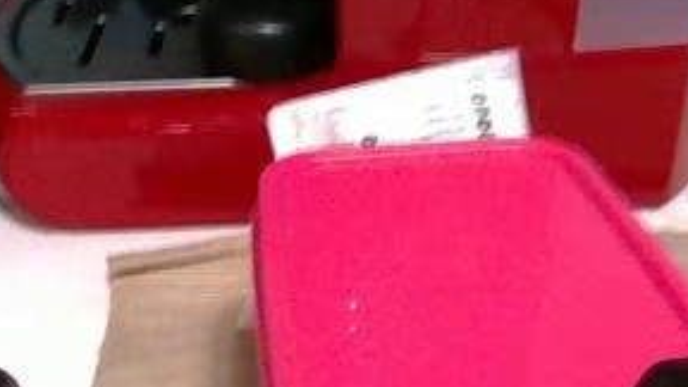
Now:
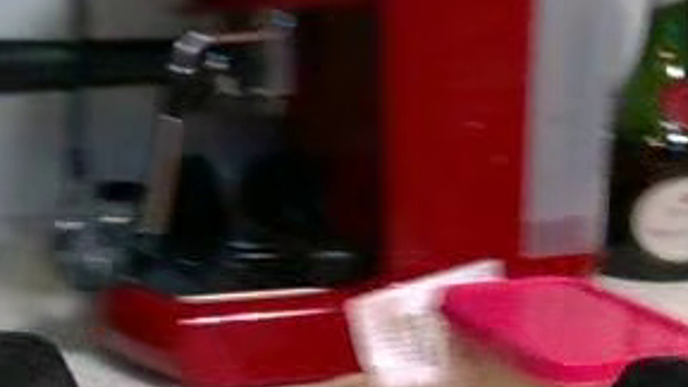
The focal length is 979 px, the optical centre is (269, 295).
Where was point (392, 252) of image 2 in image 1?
[350, 33]
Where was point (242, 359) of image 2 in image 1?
[103, 183]
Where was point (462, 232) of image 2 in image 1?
[472, 4]
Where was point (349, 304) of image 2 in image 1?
[278, 113]
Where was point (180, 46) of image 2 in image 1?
out of view
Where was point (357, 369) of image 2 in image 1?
hidden
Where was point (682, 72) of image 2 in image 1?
out of view
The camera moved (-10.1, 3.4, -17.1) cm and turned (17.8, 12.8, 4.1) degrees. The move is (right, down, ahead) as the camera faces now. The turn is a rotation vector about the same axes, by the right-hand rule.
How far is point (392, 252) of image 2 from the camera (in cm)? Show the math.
Match in image 1: (350, 33)
Lens distortion: small
With the camera's turn undone = (350, 33) rotated by (-17.8, -12.8, -4.1) degrees = (122, 346)
Disparity in x = 122 - 392 = -270 px
Pixels from centre = 122 - 269 = -147 px
Depth = (focal length * move right - pixels from centre * move ahead) / disparity = (979 * (-10.1) - (-147) * (-17.1)) / (-270) = (-9887.9 - 2513.7) / (-270) = -12401.6 / (-270) = 45.9 cm
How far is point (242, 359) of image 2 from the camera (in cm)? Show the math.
Match in image 1: (103, 183)
Lens distortion: small
With the camera's turn undone = (103, 183) rotated by (-17.8, -12.8, -4.1) degrees = (-138, 516)
Disparity in x = -138 - 242 = -380 px
Pixels from centre = -138 - 269 = -407 px
Depth = (focal length * move right - pixels from centre * move ahead) / disparity = (979 * (-10.1) - (-407) * (-17.1)) / (-380) = (-9887.9 - 6959.7) / (-380) = -16847.6 / (-380) = 44.3 cm
